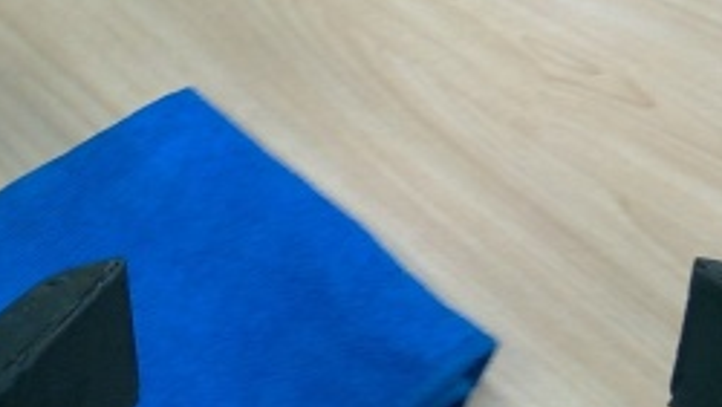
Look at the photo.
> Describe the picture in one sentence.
A folded blue cloth lies on a light wood-grain surface, with dark gripper fingers visible at the lower left and right edges.
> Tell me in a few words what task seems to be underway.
Picking up or folding a cloth
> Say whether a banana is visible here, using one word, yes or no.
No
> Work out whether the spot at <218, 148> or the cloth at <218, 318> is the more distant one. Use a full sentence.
From the camera's viewpoint, the farther of the spot at <218, 148> and the cloth at <218, 318> is the spot at <218, 148>.
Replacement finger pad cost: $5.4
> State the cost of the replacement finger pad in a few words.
$5.4
